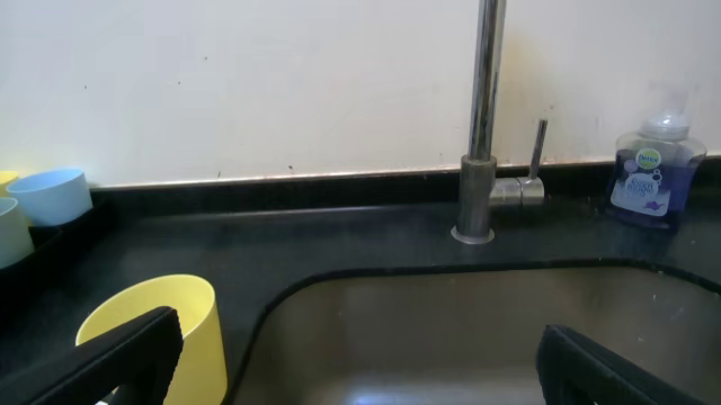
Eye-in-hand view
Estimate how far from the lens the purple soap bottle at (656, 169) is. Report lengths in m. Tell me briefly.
The depth of the purple soap bottle at (656, 169) is 0.400 m.

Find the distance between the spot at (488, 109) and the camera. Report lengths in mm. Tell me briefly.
The spot at (488, 109) is at a depth of 361 mm.

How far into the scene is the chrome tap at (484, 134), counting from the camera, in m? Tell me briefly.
The distance from the camera to the chrome tap at (484, 134) is 0.371 m.

